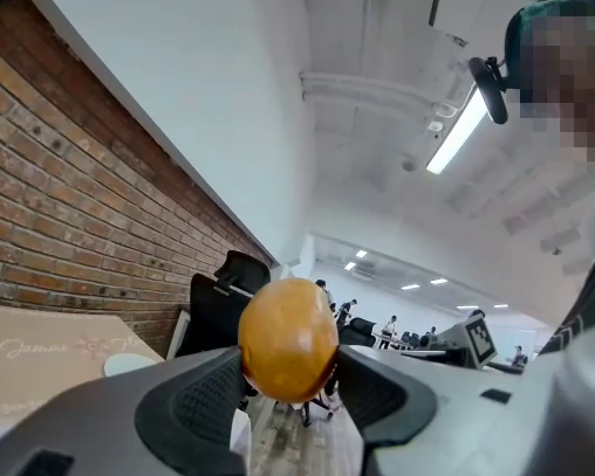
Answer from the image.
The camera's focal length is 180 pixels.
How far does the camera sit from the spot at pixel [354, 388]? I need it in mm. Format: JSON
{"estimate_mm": 67}
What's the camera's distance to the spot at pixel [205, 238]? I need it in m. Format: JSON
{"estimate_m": 1.092}
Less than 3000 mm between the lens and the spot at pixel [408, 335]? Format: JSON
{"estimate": false}
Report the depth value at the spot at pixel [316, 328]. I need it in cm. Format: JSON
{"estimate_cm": 8.9}
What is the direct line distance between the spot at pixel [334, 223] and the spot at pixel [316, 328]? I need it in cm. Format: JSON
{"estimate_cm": 291.3}
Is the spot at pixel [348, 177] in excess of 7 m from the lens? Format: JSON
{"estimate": false}
